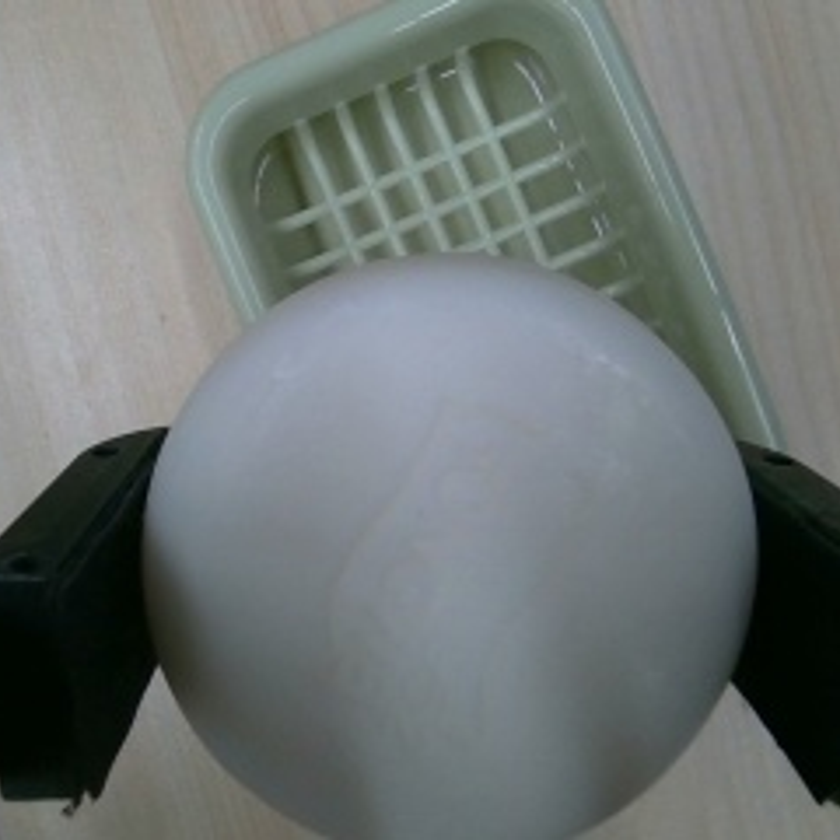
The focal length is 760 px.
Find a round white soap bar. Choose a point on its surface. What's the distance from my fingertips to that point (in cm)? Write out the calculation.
Where the fingertips would meet: at (412, 463), depth ≈ 11.2 cm
Round white soap bar: at (449, 561), depth ≈ 6.7 cm
Forward = object depth - fingertip depth = 6.7 - 11.2 = -4.5 cm
Right of the fingertips ≈ 0.0 cm
Down from the fingertips ≈ 0.6 cm
Total distance = sqrt(forward^2 + right^2 + down^2) = sqrt((-4.5)^2 + 0.0^2 + 0.6^2) = 4.5 cm
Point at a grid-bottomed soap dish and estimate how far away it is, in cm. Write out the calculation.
Location: (442, 131)
Opposite edges: (203, 109), (697, 226)
Apparent span = sqrt((697 - 203)^2 + (226 - 109)^2) = 508 px
Actual span ≈ 9.4 cm
Distance from the camera = focal length * actual span / apparent span = 760 * 9.4 / 508 = 14.1 cm
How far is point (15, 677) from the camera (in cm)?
6.6
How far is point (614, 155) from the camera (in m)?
0.142
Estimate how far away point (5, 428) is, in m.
0.180
